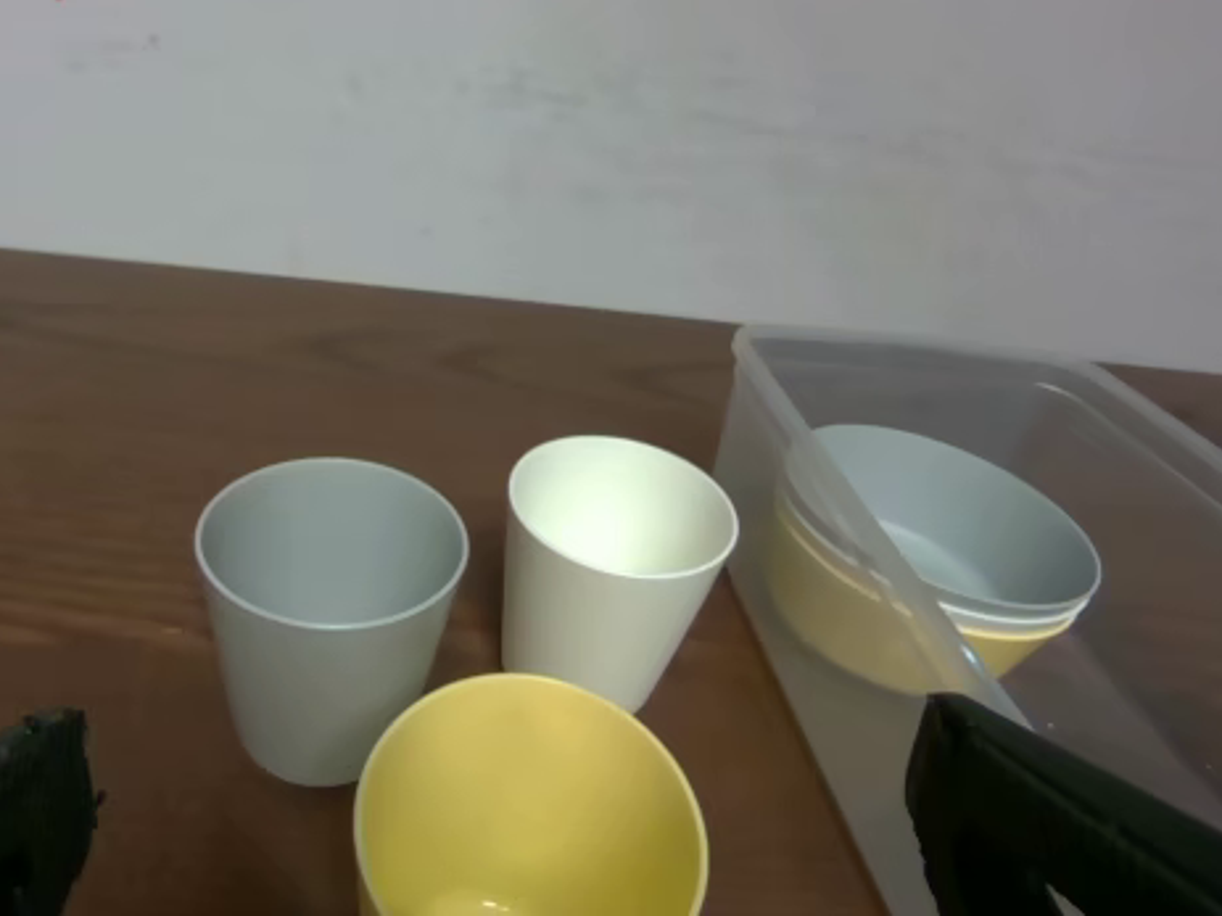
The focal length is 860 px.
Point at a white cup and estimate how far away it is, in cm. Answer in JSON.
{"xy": [621, 516], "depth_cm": 32.1}
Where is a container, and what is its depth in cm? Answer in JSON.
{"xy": [1173, 690], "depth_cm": 34.4}
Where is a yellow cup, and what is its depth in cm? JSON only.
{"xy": [526, 811], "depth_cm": 22.6}
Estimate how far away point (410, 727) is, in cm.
19.9
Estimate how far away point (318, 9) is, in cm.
50.2
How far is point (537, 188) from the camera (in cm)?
56.5
